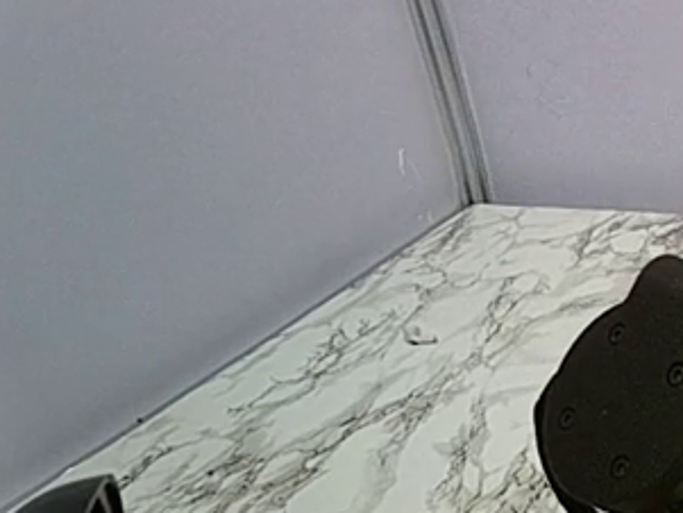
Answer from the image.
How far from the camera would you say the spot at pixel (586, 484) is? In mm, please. 186
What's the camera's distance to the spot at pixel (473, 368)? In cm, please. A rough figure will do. 61
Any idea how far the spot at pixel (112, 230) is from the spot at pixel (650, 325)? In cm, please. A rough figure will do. 57
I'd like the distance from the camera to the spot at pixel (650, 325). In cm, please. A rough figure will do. 19
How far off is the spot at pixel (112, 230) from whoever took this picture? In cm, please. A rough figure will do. 68
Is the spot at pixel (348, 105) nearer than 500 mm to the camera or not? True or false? false
